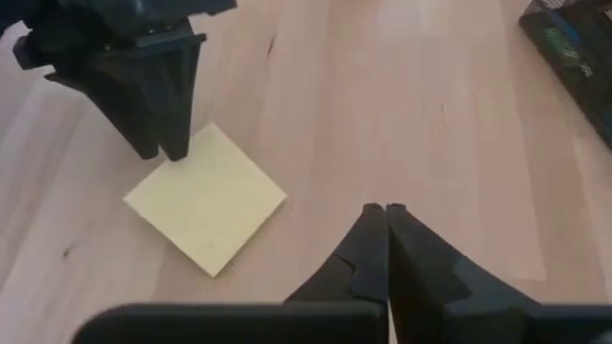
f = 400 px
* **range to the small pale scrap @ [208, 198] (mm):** 270
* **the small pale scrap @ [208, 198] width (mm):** 77
